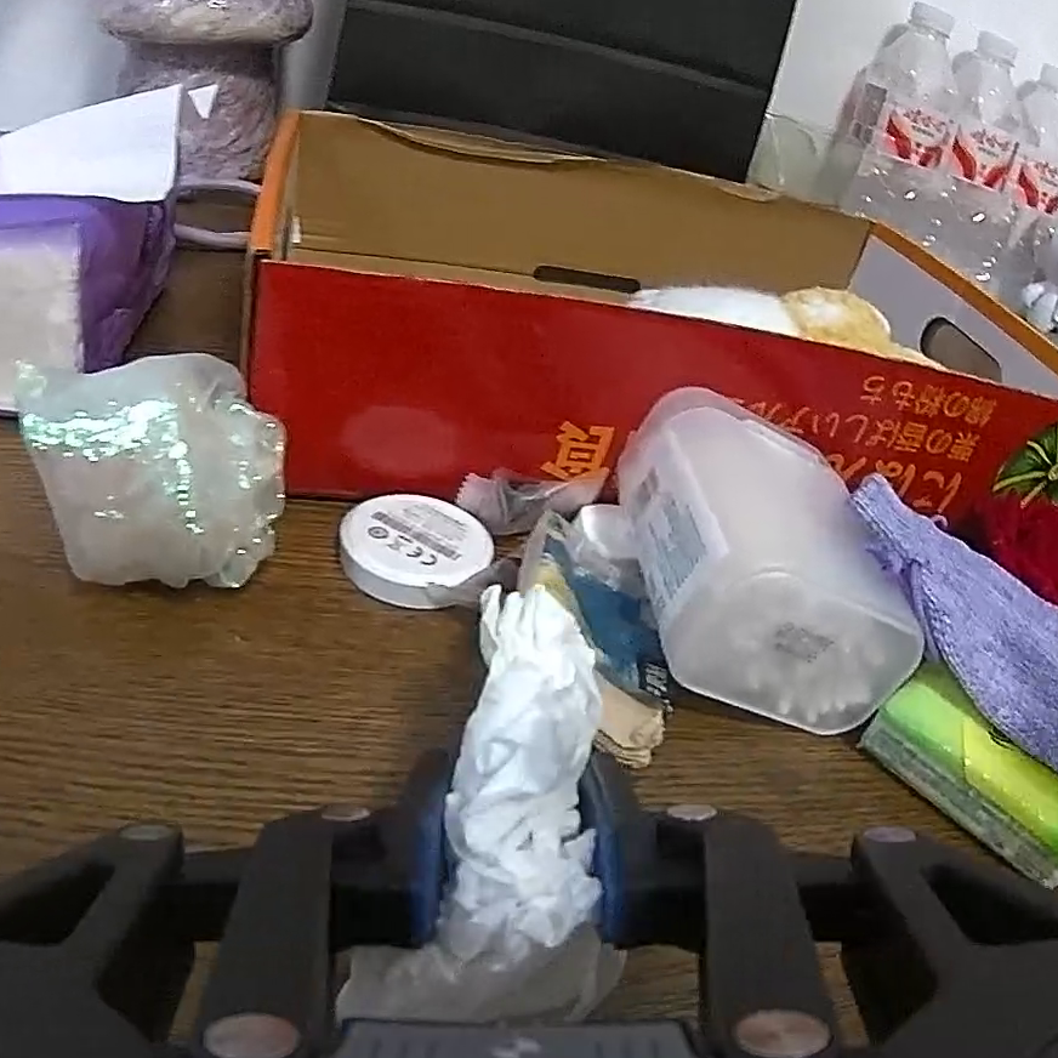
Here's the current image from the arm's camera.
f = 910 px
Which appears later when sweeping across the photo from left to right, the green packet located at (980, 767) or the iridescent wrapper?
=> the green packet
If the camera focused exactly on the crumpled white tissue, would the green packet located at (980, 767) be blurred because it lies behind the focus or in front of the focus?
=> behind the focus
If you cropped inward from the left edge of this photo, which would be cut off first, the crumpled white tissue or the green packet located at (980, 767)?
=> the crumpled white tissue
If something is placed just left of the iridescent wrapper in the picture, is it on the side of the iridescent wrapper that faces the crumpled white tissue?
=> no
